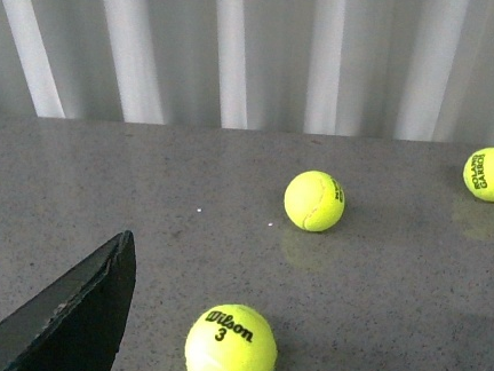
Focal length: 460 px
To grasp the yellow ball @ <229, 344>, the jaws have to slide left.
The up/down offset of the yellow ball @ <229, 344> from the tool axis, in the tool frame, is 21 centimeters down.
For the fingertips to be even with the yellow ball @ <229, 344>, the arm must advance 14 centimeters.
